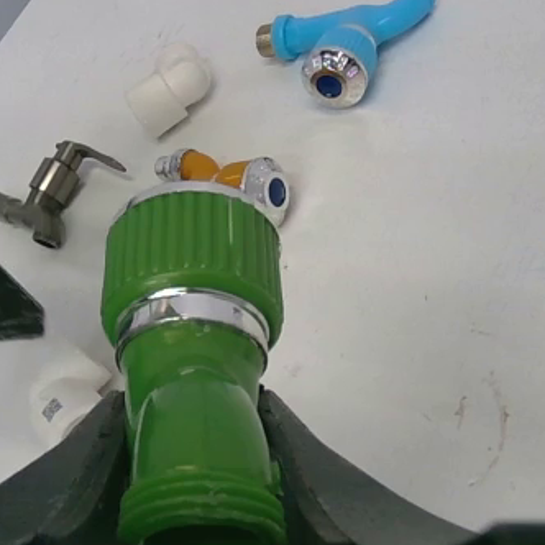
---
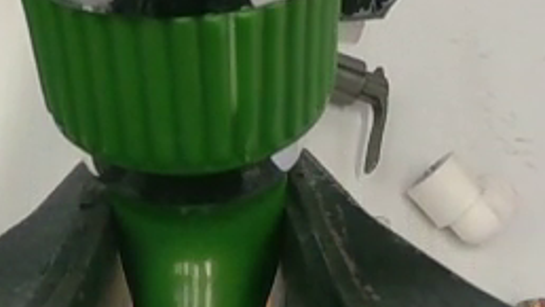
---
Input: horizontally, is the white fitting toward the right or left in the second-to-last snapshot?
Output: left
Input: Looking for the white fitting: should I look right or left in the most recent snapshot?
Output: right
